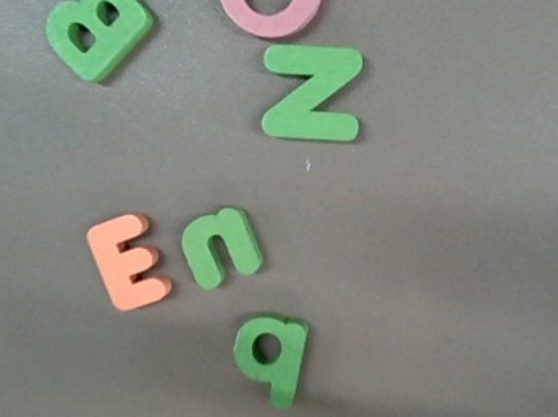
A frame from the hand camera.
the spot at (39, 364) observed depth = 239 millimeters.
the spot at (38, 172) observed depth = 230 millimeters.
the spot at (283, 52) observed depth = 208 millimeters.
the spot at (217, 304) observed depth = 228 millimeters.
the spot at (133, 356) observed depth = 234 millimeters.
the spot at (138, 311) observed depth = 232 millimeters.
